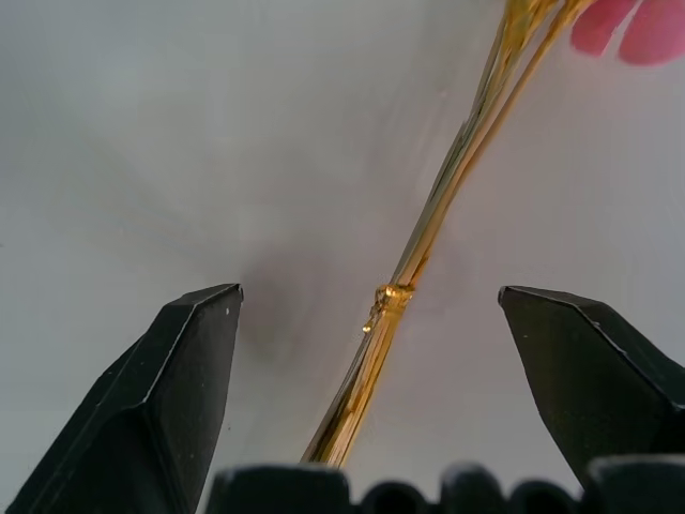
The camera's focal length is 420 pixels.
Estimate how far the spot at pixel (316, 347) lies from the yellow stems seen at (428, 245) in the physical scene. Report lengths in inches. approx. 1.7 inches
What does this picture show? It shows a tied bundle of golden stems on a pale surface, between the open black jaws of a gripper.
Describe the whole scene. A thin bundle of golden-yellow stems, tied with a shiny gold band, runs diagonally across a plain pale grey surface. Two dark gripper jaws stand on either side of its lower part. Part of something pink shows in the top right corner.
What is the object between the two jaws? It is a bundle of thin yellowish stems held together with a gold tie.
